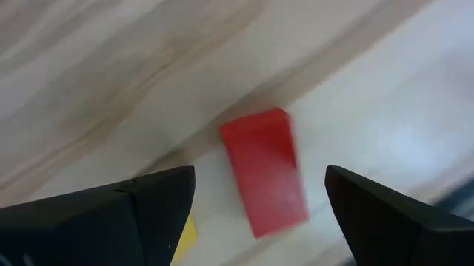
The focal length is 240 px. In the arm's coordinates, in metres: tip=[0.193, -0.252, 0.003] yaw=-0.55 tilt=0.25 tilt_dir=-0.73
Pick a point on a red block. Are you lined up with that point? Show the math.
Red block: pixel (266, 171)
Going straight down, the gripper lands at: (257, 170)
Offset right in the image: about 0.005 m
Offset up in the image: about -0.002 m
Image right, in the arm's axes = (cos(yaw), sin(yaw)) = (cos(-0.55), sin(-0.55)) = (0.853, -0.523)
Image up, in the arm's axes = (-sin(yaw), cos(yaw)) = (0.523, 0.853)
Move = offset right * image right + offset up * image up = 0.005 * (0.853, -0.523) + (-0.002) * (0.523, 0.853) = (0.003, -0.004) m
Target = tip + move = (0.193, -0.252) + (0.003, -0.004) = (0.196, -0.256) m
Length of the move = sqrt(0.003^2 + (-0.004)^2) = 0.005 m
Lined up (within 0.02 m)? 0.005 < 0.02, so yes
